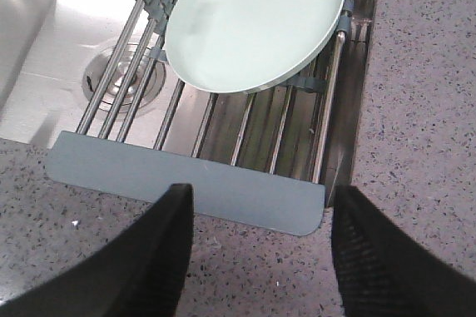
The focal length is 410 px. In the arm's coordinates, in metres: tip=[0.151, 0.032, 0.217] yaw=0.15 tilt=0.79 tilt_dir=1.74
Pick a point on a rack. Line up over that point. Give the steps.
Rack: pixel (216, 190)
Spot straight below the gripper: (267, 255)
Gap right in the image ≈ -0.034 m
Gap up in the image ≈ 0.042 m
Image right, in the arm's axes = (cos(yaw), sin(yaw)) = (cos(0.15), sin(0.15)) = (0.989, 0.149)
Image up, in the arm's axes = (-sin(yaw), cos(yaw)) = (-0.149, 0.989)
Move = gap right × image right + gap up × image up = -0.034 × (0.989, 0.149) + 0.042 × (-0.149, 0.989) = (-0.040, 0.036) m
New position = tip + move = (0.151, 0.032) + (-0.040, 0.036) = (0.111, 0.068) m
Distance to move = √((-0.040)² + 0.036²) = 0.054 m
Already lined up (within 0.02 m)? 0.054 ≥ 0.02, so no
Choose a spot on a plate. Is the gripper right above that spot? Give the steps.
Plate: pixel (255, 9)
Spot straight below the gripper: (267, 255)
Gap right in the image ≈ -0.015 m
Gap up in the image ≈ 0.244 m
Image right, in the arm's axes = (cos(yaw), sin(yaw)) = (cos(0.15), sin(0.15)) = (0.989, 0.149)
Image up, in the arm's axes = (-sin(yaw), cos(yaw)) = (-0.149, 0.989)
Move = gap right × image right + gap up × image up = -0.015 × (0.989, 0.149) + 0.244 × (-0.149, 0.989) = (-0.051, 0.239) m
New position = tip + move = (0.151, 0.032) + (-0.051, 0.239) = (0.100, 0.271) m
Distance to move = √((-0.051)² + 0.239²) = 0.244 m
Lined up (within 0.02 m)? 0.244 ≥ 0.02, so no
